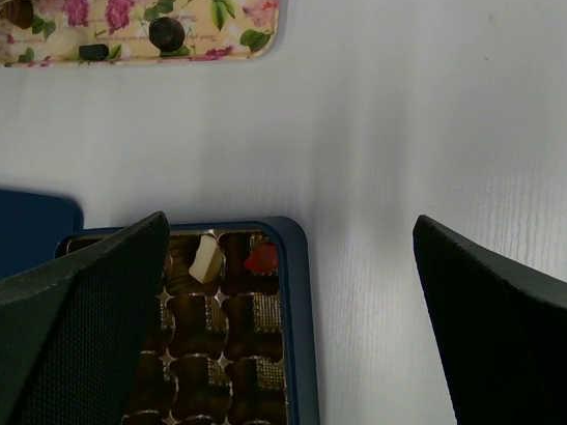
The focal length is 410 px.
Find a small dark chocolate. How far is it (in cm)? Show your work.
Location: (165, 33)
Endpoints: (149, 34), (183, 34)
Size in pixels = 183 - 149 = 34 px
True size ≈ 2.7 cm
Distance = focal length * true size / size in pixels = 410 * 2.7 / 34 = 32.6 cm
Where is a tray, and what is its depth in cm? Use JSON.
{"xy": [225, 7], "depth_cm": 33.0}
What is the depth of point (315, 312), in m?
0.303
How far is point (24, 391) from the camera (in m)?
0.072
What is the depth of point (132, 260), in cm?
11.6
